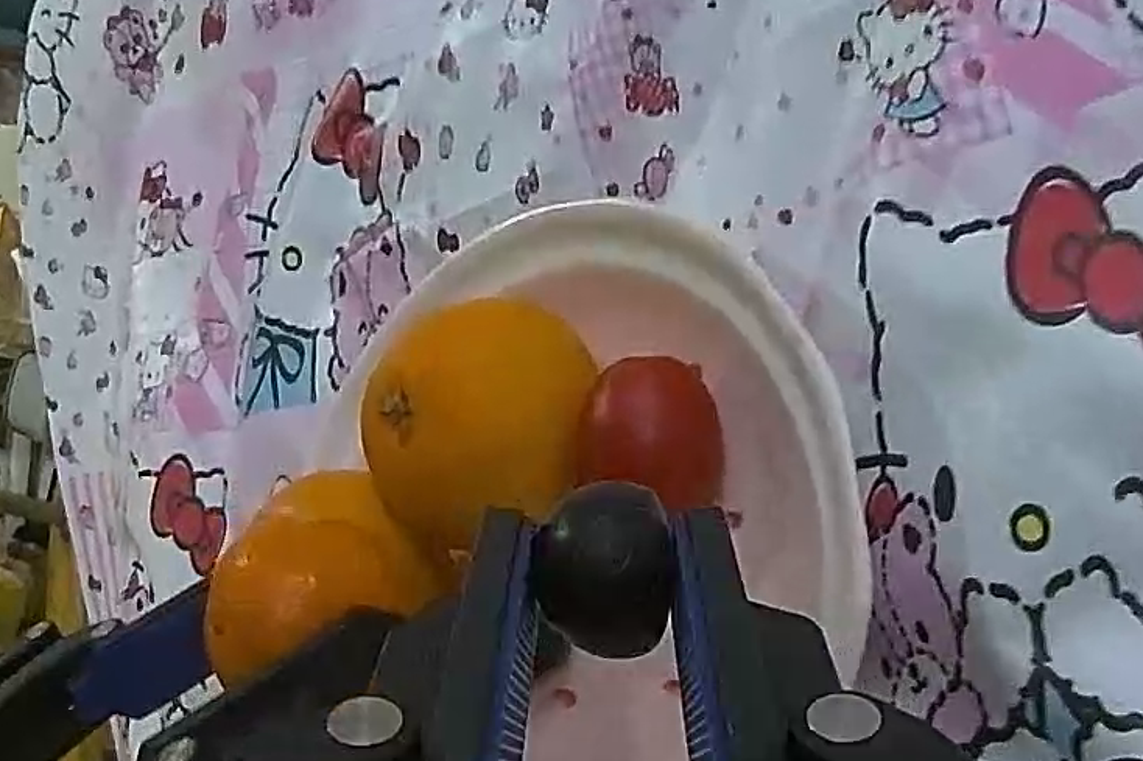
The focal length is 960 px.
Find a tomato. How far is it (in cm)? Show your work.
Location: (654, 416)
Edge pixels: (582, 410), (724, 448)
Apparent size = √((724 - 582)² + (448 - 410)²) = 147 px
Real size ≈ 3.2 cm
Depth = focal length · real size / apparent size = 960 · 3.2 / 147 = 20.9 cm
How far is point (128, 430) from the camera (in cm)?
37.1
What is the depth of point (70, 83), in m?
0.45
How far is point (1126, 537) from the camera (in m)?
0.14
